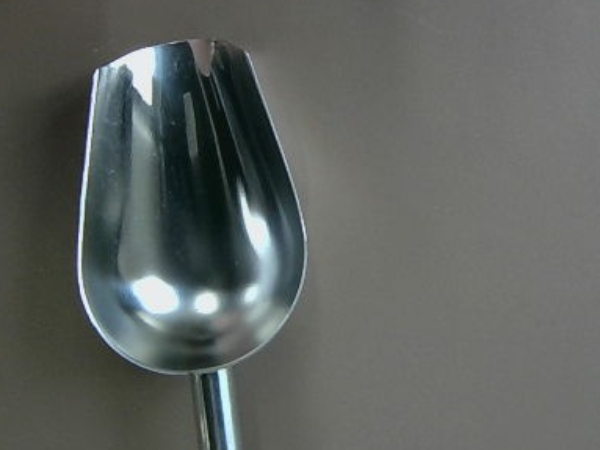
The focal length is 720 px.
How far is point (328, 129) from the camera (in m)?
0.344
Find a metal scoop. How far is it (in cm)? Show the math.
Pixel: (190, 240)
Endpoints: (80, 284), (301, 284)
Apparent size = 301 - 80 = 221 px
Real size ~ 9.3 cm
Distance from the camera = focal length * real size / apparent size = 720 * 9.3 / 221 = 30.3 cm
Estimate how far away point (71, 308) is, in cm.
34.4
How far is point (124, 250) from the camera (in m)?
0.311
